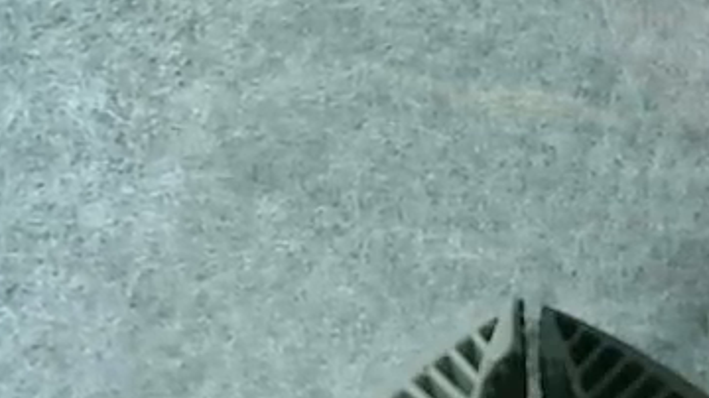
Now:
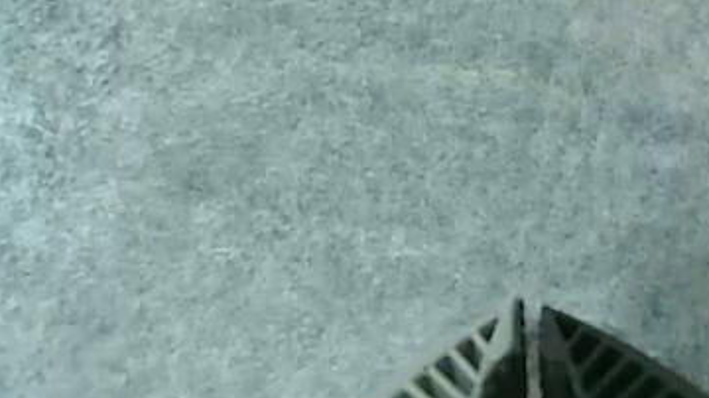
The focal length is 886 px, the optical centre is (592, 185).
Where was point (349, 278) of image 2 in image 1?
[405, 277]
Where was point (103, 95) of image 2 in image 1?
[175, 85]
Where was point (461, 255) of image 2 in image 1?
[516, 260]
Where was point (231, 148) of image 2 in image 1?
[297, 144]
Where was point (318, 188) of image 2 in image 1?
[379, 187]
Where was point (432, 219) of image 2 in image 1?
[489, 224]
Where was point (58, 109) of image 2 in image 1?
[130, 96]
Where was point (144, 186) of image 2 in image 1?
[210, 176]
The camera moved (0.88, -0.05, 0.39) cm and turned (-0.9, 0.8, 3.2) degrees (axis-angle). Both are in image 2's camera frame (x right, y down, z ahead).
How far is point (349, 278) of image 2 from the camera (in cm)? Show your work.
Same point in image 1: (405, 277)
Lens distortion: small
With the camera's turn undone = (405, 277) rotated by (0.9, -0.8, -3.2) degrees = (397, 274)
Parallax in x = 397 − 349 = 48 px
Pixels from centre = 397 − 592 = -195 px
Depth = (focal length × move right − pixels from centre × move ahead) / parallax = (886 × 0.88 − (-195) × 0.39) / 48 = (779.68 − (-76.05)) / 48 = 855.73 / 48 = 17.8 cm
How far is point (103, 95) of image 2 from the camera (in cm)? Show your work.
Same point in image 1: (175, 85)
Lens distortion: small
With the camera's turn undone = (175, 85) rotated by (0.9, -0.8, -3.2) degrees = (154, 94)
Parallax in x = 154 − 103 = 51 px
Pixels from centre = 154 − 592 = -438 px
Depth = (focal length × move right − pixels from centre × move ahead) / parallax = (886 × 0.88 − (-438) × 0.39) / 51 = (779.68 − (-170.82)) / 51 = 950.5 / 51 = 18.6 cm
